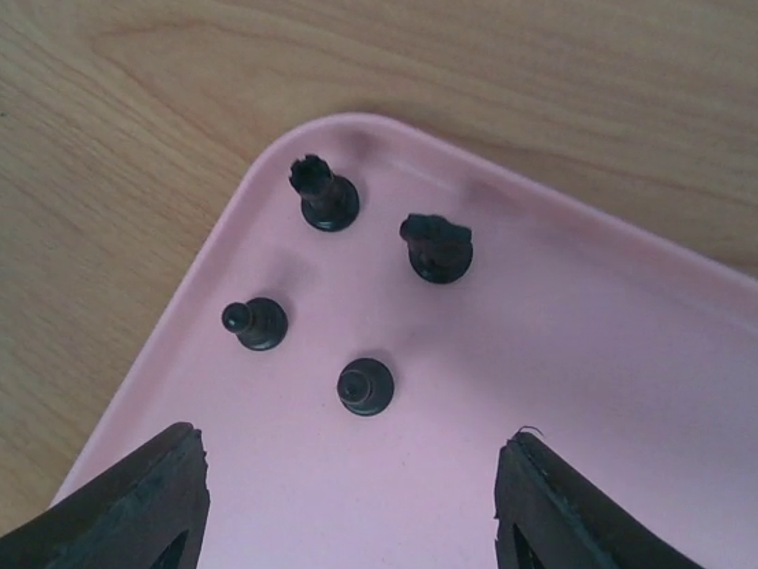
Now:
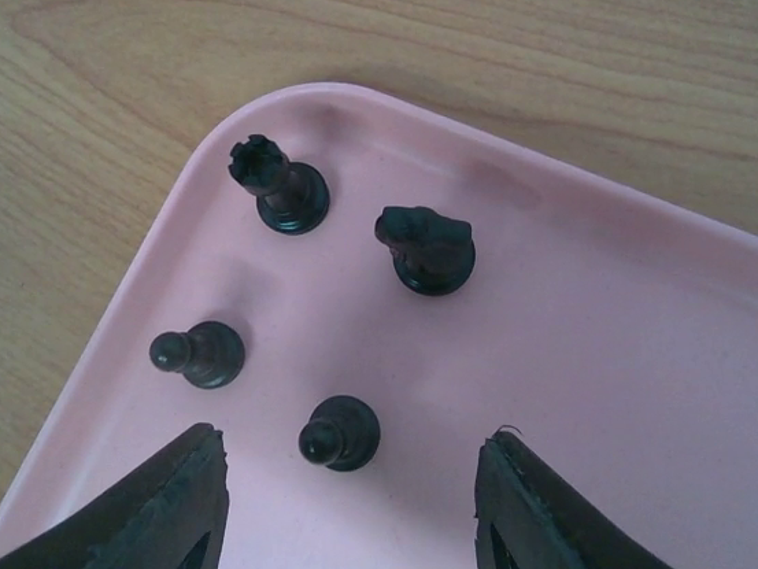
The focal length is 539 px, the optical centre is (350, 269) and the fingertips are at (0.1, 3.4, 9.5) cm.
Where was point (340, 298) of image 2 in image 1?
[366, 282]
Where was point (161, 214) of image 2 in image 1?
[224, 213]
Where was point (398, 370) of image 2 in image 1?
[411, 340]
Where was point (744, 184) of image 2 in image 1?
[679, 207]
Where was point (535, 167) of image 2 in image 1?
[520, 188]
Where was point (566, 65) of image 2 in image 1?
[548, 107]
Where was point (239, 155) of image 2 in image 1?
[297, 170]
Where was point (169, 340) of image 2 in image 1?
[236, 309]
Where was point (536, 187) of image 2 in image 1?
[522, 203]
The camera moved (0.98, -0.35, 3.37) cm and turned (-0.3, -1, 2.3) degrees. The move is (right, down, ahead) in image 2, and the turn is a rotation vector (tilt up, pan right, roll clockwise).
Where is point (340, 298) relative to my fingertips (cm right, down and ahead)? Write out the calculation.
In image 1: (366, 282)
Lens distortion: small
Corrected for the turn = (366, 282) rotated by (0.3, 1, -2.3) degrees = (376, 278)
Disparity in x = 376 − 340 = 36 px
Pixels from centre = 376 − 350 = 26 px
Depth = (focal length × move right − pixels from centre × move ahead) ÷ disparity = (539 × 0.98 − 26 × 3.37) ÷ 36 = (528.22 − 87.62) ÷ 36 = 440.6 ÷ 36 = 12.2 cm
Right of the camera = (x − centre x) × depth ÷ focal length = (340 − 350) × 12.2 ÷ 539 = -0.2 cm
Down from the camera = (y − centre y) × depth ÷ focal length = (298 − 269) × 12.2 ÷ 539 = 0.7 cm
From the fingertips = (right, down, depth) − fingertips = (-0.2, 0.7, 12.2) − (0.1, 3.4, 9.5) = (-0.3, -2.7, 2.7) cm
Would the fingertips close on that exact spot? no
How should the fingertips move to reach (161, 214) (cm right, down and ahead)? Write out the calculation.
In image 1: (224, 213)
Lens distortion: small
Corrected for the turn = (224, 213) rotated by (0.3, 1, -2.3) degrees = (232, 215)
Disparity in x = 232 − 161 = 71 px
Pixels from centre = 232 − 350 = -118 px
Depth = (focal length × move right − pixels from centre × move ahead) ÷ disparity = (539 × 0.98 − (-118) × 3.37) ÷ 71 = (528.22 − (-397.66)) ÷ 71 = 925.88 ÷ 71 = 13.0 cm
Right of the camera = (x − centre x) × depth ÷ focal length = (161 − 350) × 13.0 ÷ 539 = -4.6 cm
Down from the camera = (y − centre y) × depth ÷ focal length = (214 − 269) × 13.0 ÷ 539 = -1.3 cm
From the fingertips = (right, down, depth) − fingertips = (-4.6, -1.3, 13.0) − (0.1, 3.4, 9.5) = (-4.7, -4.7, 3.5) cm
Would the fingertips close on that exact spot? no
